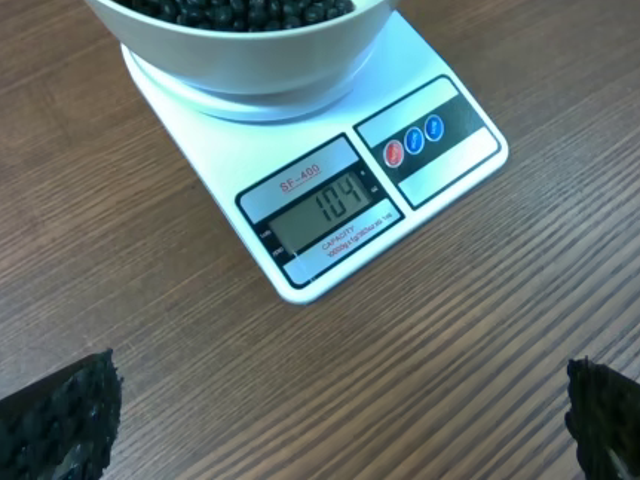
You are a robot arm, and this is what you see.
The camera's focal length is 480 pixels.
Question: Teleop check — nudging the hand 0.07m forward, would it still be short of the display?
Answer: Yes.

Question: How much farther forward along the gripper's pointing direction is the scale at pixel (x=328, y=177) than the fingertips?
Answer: 0.158m.

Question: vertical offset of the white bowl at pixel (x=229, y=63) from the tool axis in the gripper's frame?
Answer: 0.043m up.

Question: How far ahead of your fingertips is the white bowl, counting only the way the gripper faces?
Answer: 0.121m.

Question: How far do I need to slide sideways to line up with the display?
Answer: 0.016m to the left.

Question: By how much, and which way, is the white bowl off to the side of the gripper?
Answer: 0.048m to the left.

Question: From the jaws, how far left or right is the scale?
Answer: 0.013m to the left.

